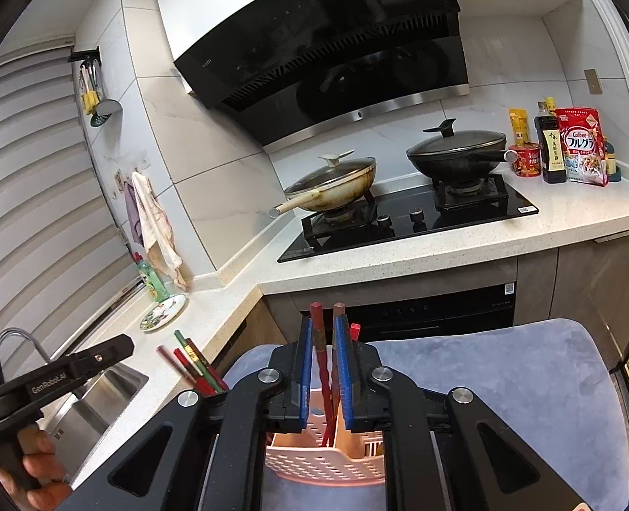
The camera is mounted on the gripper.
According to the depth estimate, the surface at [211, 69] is 0.656 m from the camera.
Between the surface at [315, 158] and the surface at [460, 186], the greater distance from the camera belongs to the surface at [315, 158].
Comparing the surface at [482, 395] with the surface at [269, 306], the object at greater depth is the surface at [269, 306].
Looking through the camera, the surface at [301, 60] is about 0.677 m away.
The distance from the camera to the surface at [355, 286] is 0.633 m.
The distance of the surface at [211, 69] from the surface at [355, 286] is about 0.825 m.
